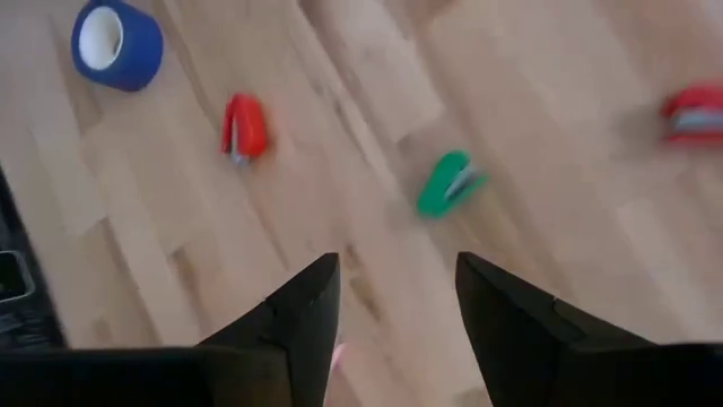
Prompt: Is the green stapler located at (449,184) nearer to the camera than the red stapler located at (244,128), or the other way round?
Response: the green stapler

Prompt: Please work out how wide the red stapler located at (244,128) is.
Response: 28 mm

Prompt: Let me know the length of the red stapler located at (244,128).
Response: 42 mm

